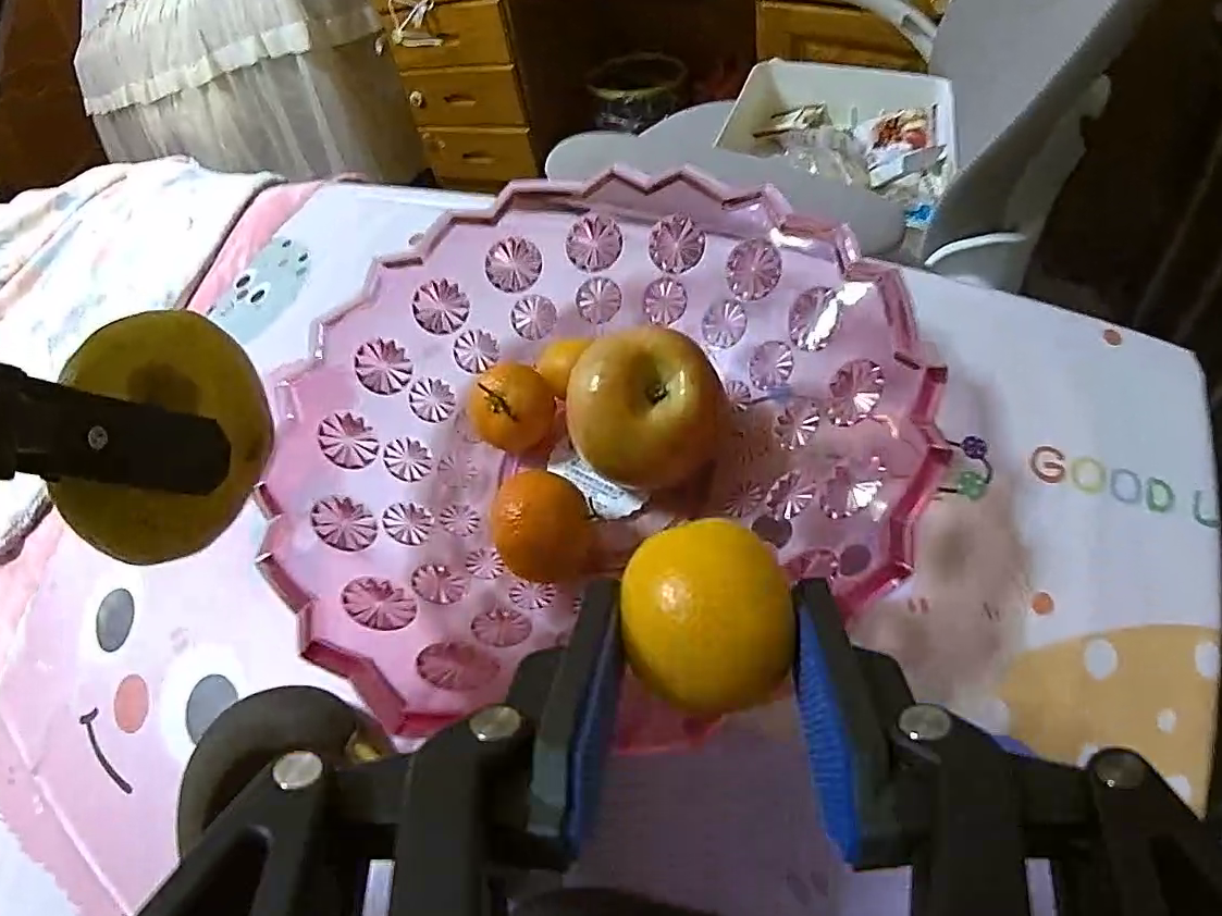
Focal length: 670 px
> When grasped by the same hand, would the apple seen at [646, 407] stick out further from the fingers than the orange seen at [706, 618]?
yes
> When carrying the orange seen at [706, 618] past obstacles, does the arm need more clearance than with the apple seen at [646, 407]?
no
